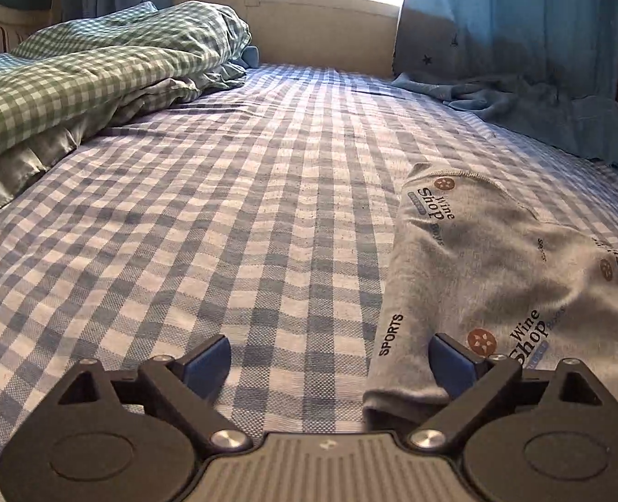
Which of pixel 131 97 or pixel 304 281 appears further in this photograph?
pixel 131 97

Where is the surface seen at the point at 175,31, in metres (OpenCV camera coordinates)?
(-0.249, -0.401, 0.493)

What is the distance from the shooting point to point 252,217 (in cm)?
25.5

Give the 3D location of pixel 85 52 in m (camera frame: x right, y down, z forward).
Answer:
(-0.343, -0.301, 0.366)

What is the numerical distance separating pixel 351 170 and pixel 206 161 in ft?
0.49

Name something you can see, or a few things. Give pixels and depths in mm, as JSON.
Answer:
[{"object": "grey pants", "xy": [522, 288], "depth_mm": 177}, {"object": "blue star-printed curtain", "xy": [509, 13], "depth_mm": 854}, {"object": "rumpled green checked quilt", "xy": [78, 77], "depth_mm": 308}, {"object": "blue-and-white checked sheet", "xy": [243, 196], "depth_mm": 280}]

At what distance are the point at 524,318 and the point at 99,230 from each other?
0.29m

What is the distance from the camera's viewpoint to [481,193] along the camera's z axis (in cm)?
23.3

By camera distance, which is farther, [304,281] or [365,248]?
[365,248]

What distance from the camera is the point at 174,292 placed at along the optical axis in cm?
18.3

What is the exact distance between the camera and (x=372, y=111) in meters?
0.59

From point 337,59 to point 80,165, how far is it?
98.8 centimetres

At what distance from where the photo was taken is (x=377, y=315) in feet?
0.61

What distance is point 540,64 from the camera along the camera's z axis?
0.93m

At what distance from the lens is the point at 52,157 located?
300mm

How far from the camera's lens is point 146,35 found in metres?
0.48

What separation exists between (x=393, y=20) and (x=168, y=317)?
1.18m
